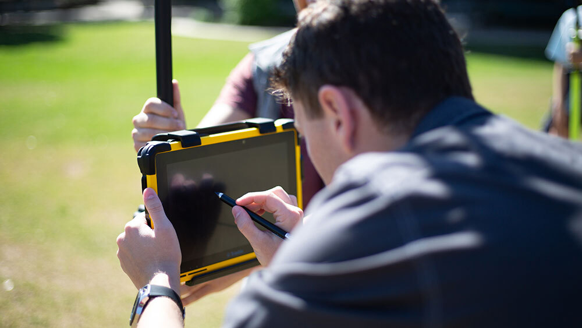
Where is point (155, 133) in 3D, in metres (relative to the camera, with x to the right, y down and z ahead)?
(-0.51, -0.12, 1.96)

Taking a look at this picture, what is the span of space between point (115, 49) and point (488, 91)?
9979mm

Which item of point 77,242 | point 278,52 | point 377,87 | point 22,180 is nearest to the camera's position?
point 377,87

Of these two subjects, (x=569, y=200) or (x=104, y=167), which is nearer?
(x=569, y=200)

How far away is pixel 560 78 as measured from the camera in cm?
515

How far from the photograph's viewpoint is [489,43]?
54.5 feet

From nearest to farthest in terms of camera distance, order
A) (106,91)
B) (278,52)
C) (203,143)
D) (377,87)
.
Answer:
(377,87) → (203,143) → (278,52) → (106,91)

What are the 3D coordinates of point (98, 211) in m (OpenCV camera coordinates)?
(-1.97, 0.48, 5.34)

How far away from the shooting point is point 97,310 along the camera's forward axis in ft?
12.3

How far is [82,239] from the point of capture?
188 inches

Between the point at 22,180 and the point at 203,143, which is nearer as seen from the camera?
the point at 203,143

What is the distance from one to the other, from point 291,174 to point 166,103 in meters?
0.54

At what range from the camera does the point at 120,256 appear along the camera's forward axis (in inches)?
62.3

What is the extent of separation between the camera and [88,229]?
4.96 meters

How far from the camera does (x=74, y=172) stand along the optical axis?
627 cm

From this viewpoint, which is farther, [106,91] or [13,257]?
[106,91]

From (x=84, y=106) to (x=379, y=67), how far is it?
28.9 feet

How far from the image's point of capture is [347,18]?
3.78ft

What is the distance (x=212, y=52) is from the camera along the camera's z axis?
1470cm

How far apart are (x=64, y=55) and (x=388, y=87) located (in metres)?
13.9

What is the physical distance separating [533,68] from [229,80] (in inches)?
474

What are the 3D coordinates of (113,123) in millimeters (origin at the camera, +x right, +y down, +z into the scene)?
(-2778, -630, 8164)

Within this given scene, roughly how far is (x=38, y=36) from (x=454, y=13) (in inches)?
615
